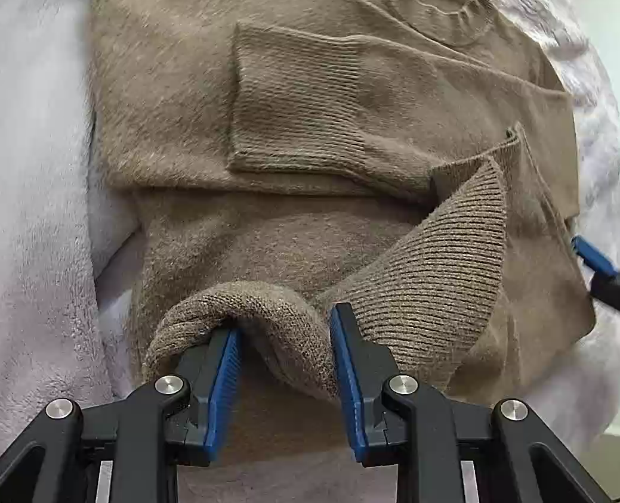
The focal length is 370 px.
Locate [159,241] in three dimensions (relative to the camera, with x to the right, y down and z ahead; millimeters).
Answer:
(-65, -4, 150)

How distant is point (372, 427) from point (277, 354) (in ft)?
0.17

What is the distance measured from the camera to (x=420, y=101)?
229 millimetres

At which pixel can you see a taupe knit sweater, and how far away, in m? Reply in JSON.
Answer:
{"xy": [284, 99], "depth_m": 0.177}

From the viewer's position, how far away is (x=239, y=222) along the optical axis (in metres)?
0.17

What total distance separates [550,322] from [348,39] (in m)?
0.28

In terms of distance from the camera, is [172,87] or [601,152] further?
[601,152]

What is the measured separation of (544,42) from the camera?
1.050 feet

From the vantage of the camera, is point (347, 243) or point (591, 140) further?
point (591, 140)

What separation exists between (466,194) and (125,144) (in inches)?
5.78

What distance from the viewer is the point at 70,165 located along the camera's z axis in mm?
133

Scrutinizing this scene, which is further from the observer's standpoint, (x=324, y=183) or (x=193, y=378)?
(x=324, y=183)

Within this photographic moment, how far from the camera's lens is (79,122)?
136mm

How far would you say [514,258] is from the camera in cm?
26.8

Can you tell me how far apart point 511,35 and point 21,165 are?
0.41m

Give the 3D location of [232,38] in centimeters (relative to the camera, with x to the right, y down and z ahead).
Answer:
(-3.9, -10.9, 16.3)

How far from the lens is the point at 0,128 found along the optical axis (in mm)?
121

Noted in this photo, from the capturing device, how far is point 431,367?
13.2cm
